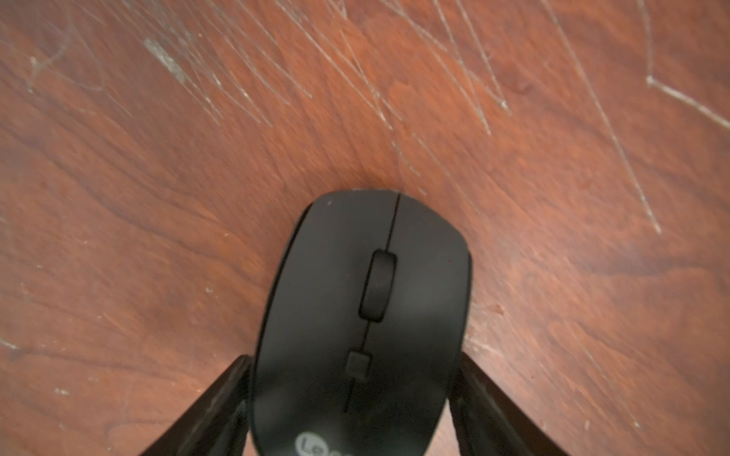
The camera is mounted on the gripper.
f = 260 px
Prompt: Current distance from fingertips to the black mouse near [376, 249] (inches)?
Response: 1.9 in

